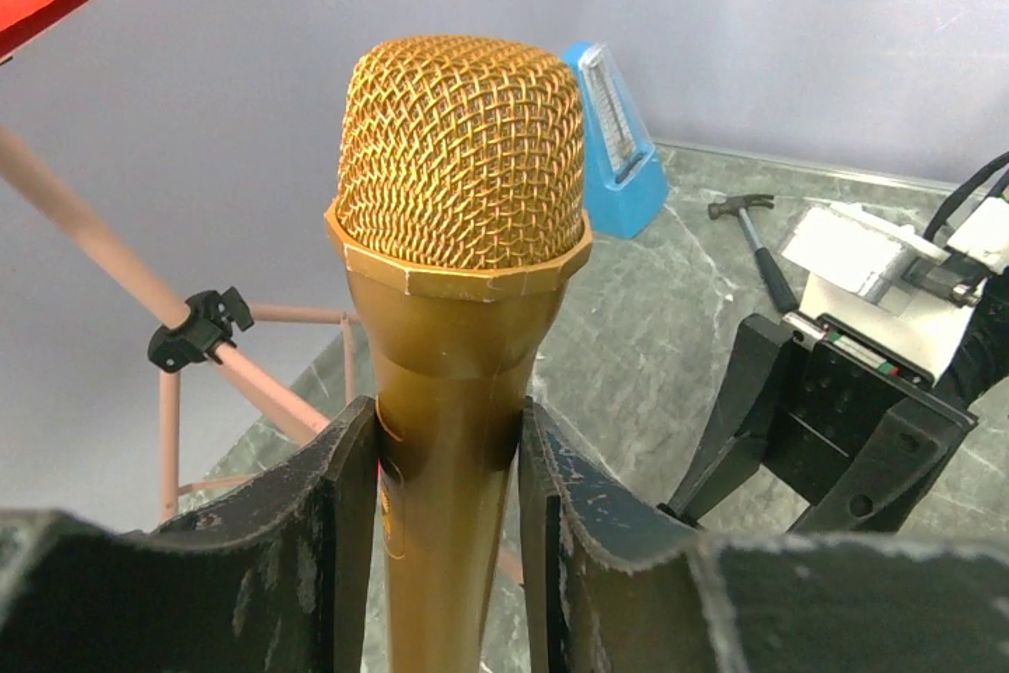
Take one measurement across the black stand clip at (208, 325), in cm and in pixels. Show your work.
Real size ≈ 7.1 cm
Endpoints: (164, 370), (239, 295)
Size in pixels = √((239 - 164)² + (370 - 295)²) = 106 px
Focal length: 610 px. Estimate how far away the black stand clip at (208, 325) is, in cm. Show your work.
Distance = focal length × real size / size in pixels = 610 × 7.1 / 106 = 40.9 cm
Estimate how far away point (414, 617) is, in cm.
16.2
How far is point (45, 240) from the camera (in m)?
0.510
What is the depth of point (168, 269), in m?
0.588
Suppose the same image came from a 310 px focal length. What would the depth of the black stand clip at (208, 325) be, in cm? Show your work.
Distance = focal length × real size / size in pixels = 310 × 7.1 / 106 = 20.8 cm
